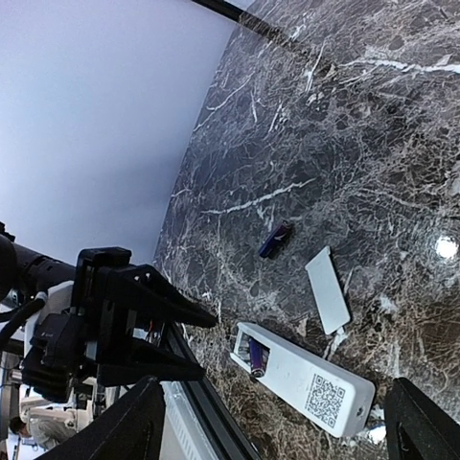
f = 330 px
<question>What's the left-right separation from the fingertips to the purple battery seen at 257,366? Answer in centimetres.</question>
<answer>1.4 cm left.</answer>
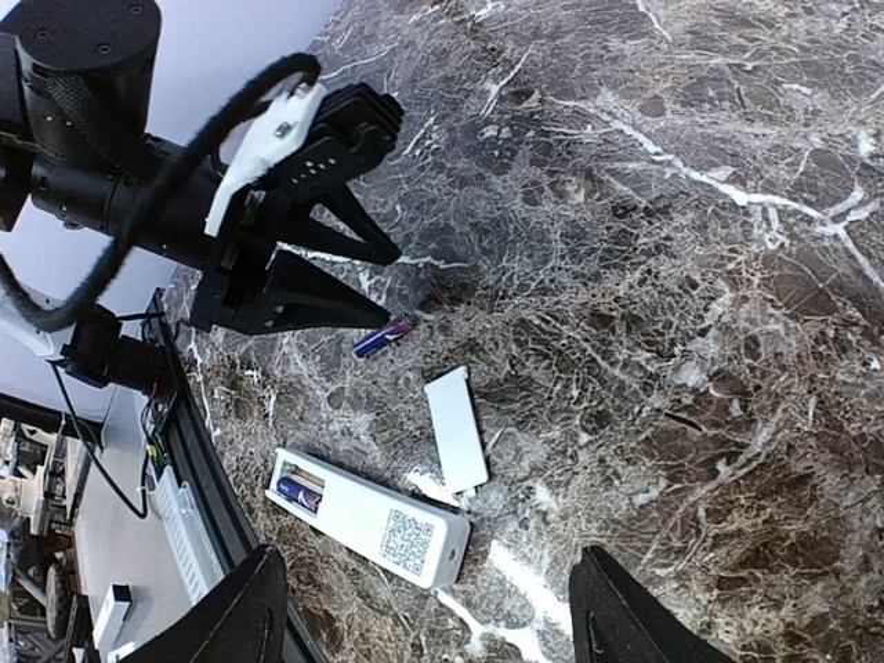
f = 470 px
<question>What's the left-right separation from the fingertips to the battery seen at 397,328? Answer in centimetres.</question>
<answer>1.9 cm left.</answer>
